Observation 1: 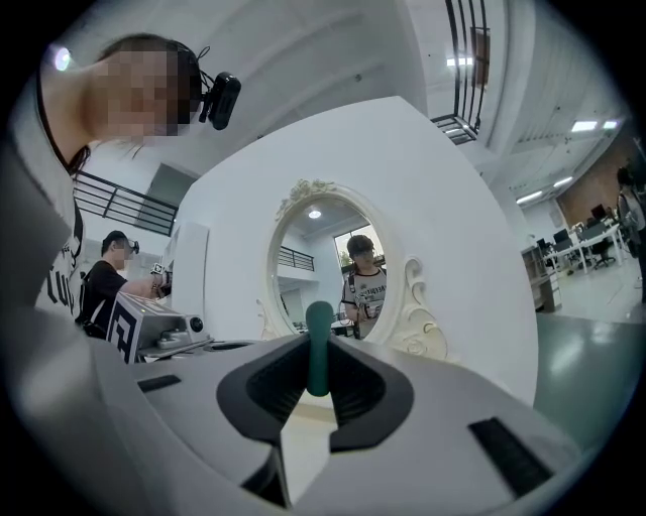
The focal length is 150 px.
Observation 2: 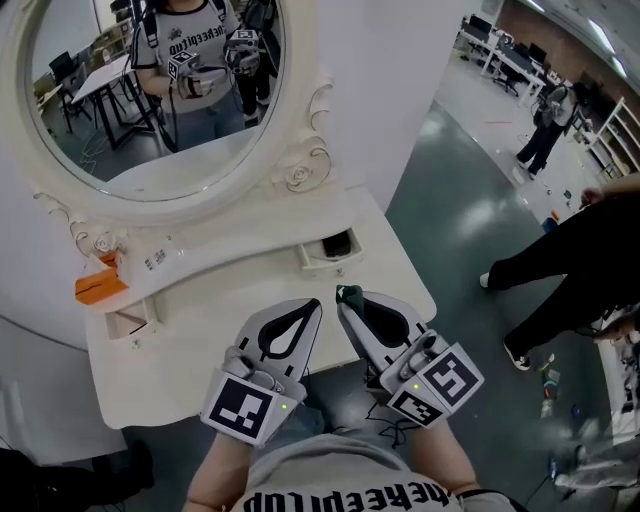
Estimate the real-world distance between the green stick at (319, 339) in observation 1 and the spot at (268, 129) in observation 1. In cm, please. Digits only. 461.2
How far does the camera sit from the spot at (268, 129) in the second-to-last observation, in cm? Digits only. 302.5
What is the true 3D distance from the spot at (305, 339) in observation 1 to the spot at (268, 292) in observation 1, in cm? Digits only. 52.0
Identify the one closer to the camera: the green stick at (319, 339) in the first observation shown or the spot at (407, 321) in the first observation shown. green stick at (319, 339) in the first observation shown
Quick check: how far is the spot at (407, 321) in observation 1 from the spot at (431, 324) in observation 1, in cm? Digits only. 6.2
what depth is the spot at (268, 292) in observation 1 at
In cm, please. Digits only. 57.0
